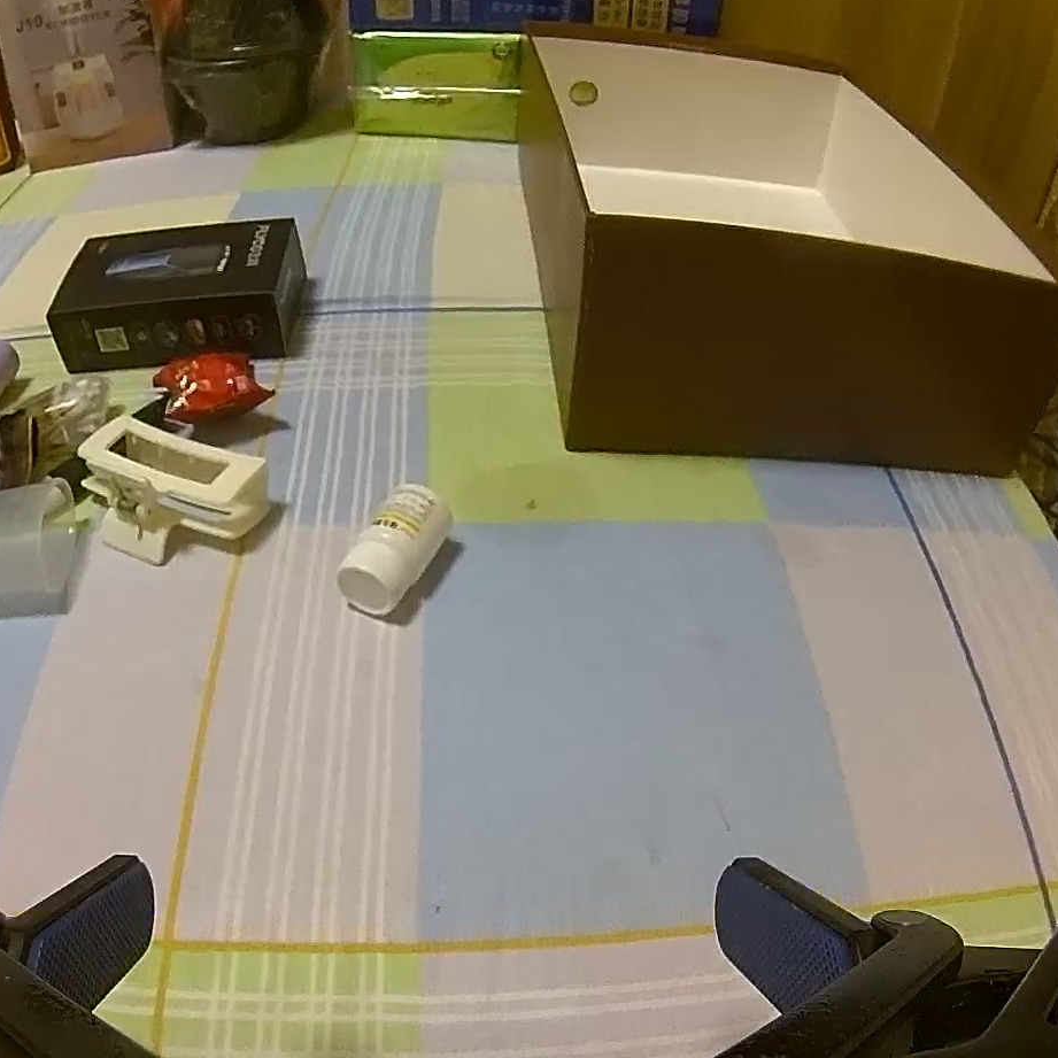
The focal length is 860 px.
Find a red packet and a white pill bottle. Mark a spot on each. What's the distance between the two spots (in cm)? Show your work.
Red packet: pixel (208, 384), depth ≈ 37.3 cm
White pill bottle: pixel (395, 546), depth ≈ 31.0 cm
Difference across the image ≈ 12.4 cm
Depth difference = 37.3 − 31.0 = 6.3 cm
Distance = √(difference across the image² + depth difference²) = √(12.4² + 6.3²) = 13.9 cm
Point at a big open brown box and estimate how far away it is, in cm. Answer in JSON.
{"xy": [781, 252], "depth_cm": 28.6}
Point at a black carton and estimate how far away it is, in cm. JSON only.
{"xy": [178, 293], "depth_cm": 39.9}
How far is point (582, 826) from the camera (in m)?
0.270
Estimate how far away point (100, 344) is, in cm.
41.5
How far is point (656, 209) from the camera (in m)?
0.528
